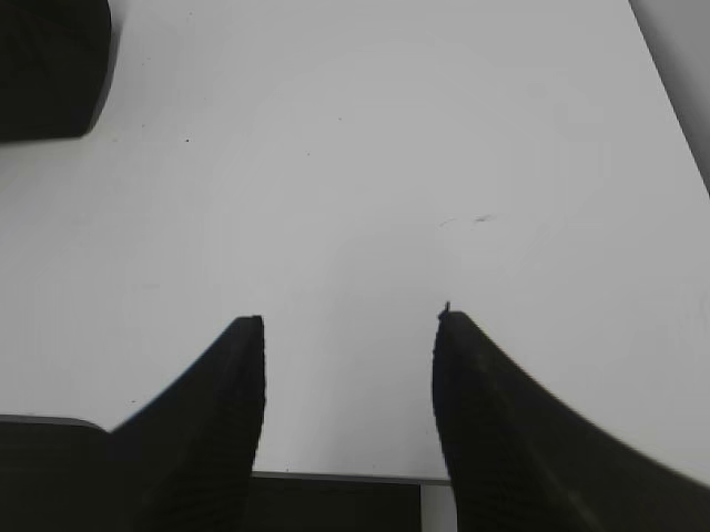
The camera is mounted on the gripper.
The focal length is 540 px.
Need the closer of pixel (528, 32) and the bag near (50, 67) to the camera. The bag near (50, 67).
